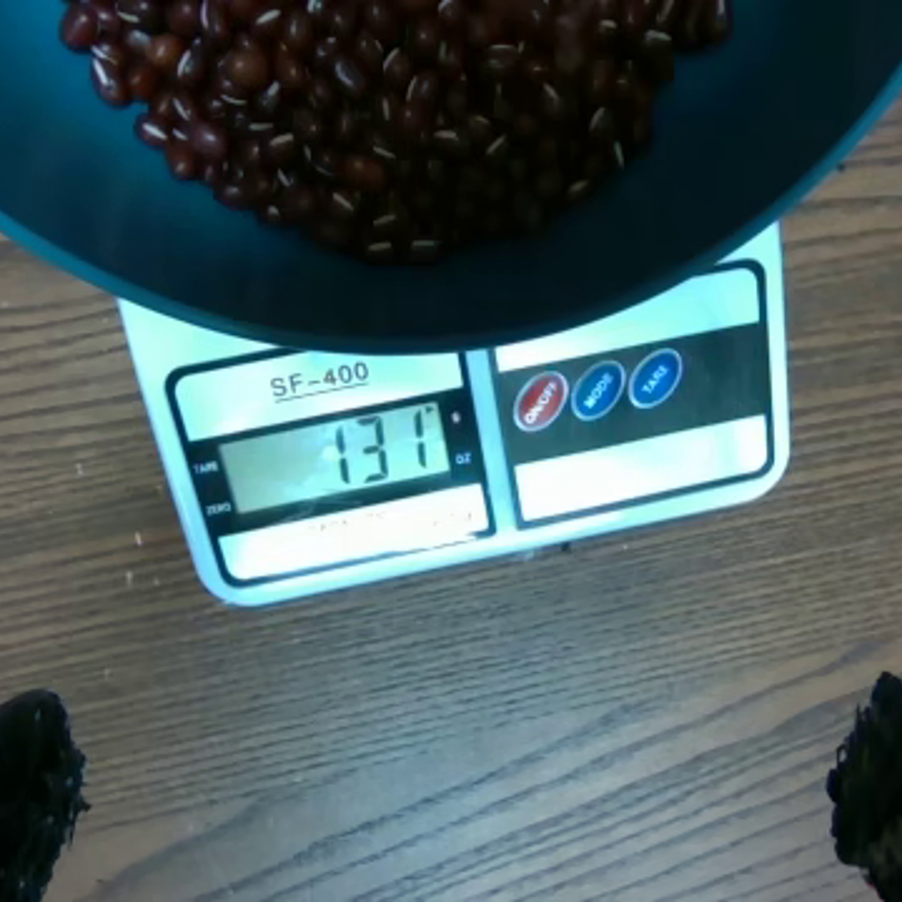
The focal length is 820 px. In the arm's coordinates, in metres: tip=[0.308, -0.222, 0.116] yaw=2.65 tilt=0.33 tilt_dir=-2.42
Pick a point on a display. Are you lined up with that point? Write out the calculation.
Display: at (339, 457)
Spot straight below the gripper: (422, 523)
Gap right in the image ≈ -0.020 m
Gap up in the image ≈ 0.016 m
Image right, in the arm's axes = (cos(yaw), sin(yaw)) = (cos(2.65), sin(2.65)) = (-0.882, 0.472)
Image up, in the arm's axes = (-sin(yaw), cos(yaw)) = (-0.472, -0.882)
Move = gap right × image right + gap up × image up = -0.020 × (-0.882, 0.472) + 0.016 × (-0.472, -0.882) = (0.010, -0.024) m
Target = tip + move = (0.308, -0.222) + (0.010, -0.024) = (0.318, -0.246) m
Distance to move = √(0.010² + (-0.024)²) = 0.026 m
Lined up (within 0.02 m)? 0.026 ≥ 0.02, so no
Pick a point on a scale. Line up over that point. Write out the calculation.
Scale: at (637, 477)
Spot straight below the gripper: (422, 523)
Gap right in the image ≈ 0.054 m
Gap up in the image ≈ 0.012 m
Image right, in the arm's axes = (cos(yaw), sin(yaw)) = (cos(2.65), sin(2.65)) = (-0.882, 0.472)
Image up, in the arm's axes = (-sin(yaw), cos(yaw)) = (-0.472, -0.882)
Move = gap right × image right + gap up × image up = 0.054 × (-0.882, 0.472) + 0.012 × (-0.472, -0.882) = (-0.053, 0.015) m
Target = tip + move = (0.308, -0.222) + (-0.053, 0.015) = (0.255, -0.207) m
Distance to move = √((-0.053)² + 0.015²) = 0.055 m
Lined up to begin with (within 0.02 m)? 0.055 ≥ 0.02, so no
